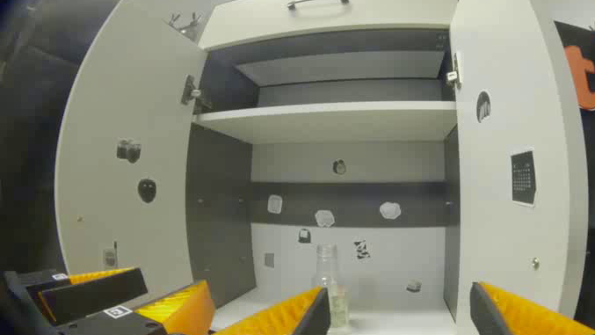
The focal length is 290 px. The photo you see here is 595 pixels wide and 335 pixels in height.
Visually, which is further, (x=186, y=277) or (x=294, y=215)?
(x=294, y=215)

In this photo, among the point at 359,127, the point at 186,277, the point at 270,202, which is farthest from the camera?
the point at 270,202

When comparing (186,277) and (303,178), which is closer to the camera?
(186,277)

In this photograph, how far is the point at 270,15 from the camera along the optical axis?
470 mm

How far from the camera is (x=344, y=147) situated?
70.8cm

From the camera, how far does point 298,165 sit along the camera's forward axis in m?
0.745

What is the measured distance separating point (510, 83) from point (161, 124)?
1.501 feet

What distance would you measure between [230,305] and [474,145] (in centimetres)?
61.5

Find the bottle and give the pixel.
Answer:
(332,295)

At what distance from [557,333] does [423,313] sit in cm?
55.6

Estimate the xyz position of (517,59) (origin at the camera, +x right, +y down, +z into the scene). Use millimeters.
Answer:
(161, -101, 154)

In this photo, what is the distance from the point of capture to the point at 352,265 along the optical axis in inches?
26.54

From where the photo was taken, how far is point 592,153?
47.0 cm

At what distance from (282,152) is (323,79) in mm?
241

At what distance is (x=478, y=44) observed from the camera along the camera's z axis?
9.35 inches

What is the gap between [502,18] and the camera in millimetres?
166

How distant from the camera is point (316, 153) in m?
0.731

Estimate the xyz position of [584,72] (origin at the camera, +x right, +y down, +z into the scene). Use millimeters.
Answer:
(844, -365, 479)
